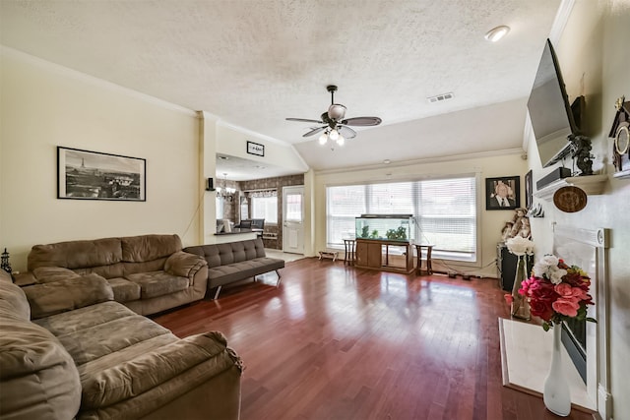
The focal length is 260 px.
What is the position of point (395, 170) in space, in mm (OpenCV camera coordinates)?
(1838, -902, 5910)

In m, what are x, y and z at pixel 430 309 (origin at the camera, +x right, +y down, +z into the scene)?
(1.48, 1.27, 3.30)

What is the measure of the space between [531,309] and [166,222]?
14.3ft

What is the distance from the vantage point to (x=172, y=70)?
2977 mm

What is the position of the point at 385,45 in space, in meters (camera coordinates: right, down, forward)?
(0.68, -1.59, 2.50)

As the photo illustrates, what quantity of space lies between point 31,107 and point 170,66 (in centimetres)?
157

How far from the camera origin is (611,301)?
1370 millimetres

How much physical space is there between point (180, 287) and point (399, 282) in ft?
11.3

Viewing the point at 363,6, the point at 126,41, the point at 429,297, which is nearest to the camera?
the point at 363,6

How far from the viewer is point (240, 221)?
8758 mm

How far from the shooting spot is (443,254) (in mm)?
5332

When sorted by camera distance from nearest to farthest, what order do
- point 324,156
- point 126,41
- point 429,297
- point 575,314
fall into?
1. point 575,314
2. point 126,41
3. point 429,297
4. point 324,156

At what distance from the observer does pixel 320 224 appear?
7.04 meters

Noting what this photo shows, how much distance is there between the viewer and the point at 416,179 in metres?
5.59

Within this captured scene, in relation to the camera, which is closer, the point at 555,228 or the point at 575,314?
the point at 575,314

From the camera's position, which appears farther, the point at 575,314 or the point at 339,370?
the point at 339,370

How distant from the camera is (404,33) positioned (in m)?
2.34

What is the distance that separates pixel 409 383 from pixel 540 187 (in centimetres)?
223

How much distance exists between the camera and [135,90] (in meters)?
3.54

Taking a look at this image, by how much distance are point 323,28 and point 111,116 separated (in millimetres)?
3021

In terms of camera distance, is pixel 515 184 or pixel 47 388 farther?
pixel 515 184

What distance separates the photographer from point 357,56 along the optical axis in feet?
8.75

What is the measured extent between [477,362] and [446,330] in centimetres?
57
